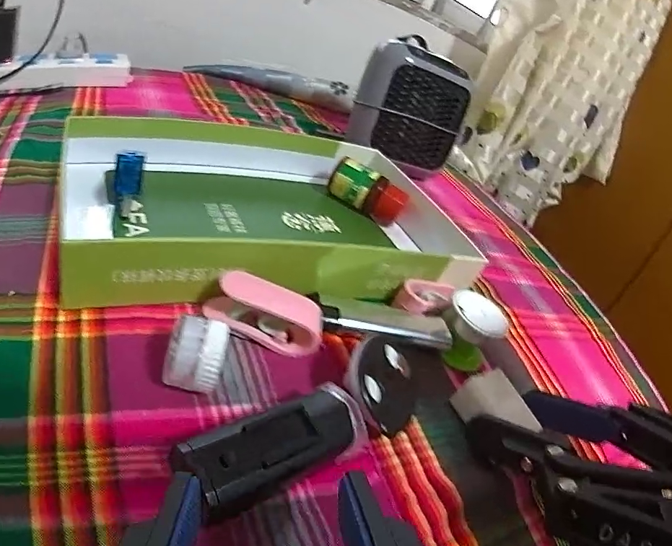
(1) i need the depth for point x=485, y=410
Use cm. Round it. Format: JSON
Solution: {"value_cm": 19}
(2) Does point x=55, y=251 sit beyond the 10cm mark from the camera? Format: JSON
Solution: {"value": true}
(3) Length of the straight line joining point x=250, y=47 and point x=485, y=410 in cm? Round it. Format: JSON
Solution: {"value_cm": 68}
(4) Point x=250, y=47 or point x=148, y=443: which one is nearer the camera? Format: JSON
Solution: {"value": "point x=148, y=443"}
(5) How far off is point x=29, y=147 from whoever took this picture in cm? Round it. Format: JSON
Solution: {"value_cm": 25}
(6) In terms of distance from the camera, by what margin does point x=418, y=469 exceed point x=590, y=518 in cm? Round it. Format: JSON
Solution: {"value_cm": 6}
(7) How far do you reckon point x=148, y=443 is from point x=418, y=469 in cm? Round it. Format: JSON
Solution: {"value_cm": 11}
